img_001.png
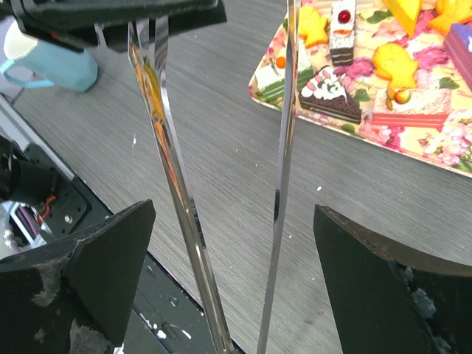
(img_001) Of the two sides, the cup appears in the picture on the left.
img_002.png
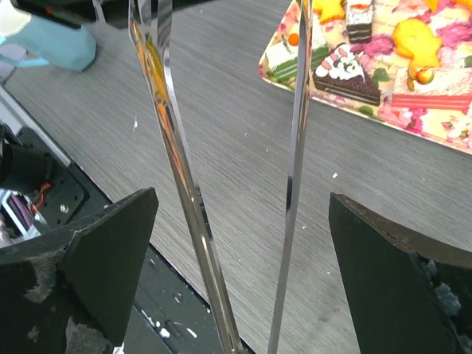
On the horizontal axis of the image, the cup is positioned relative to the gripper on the left.
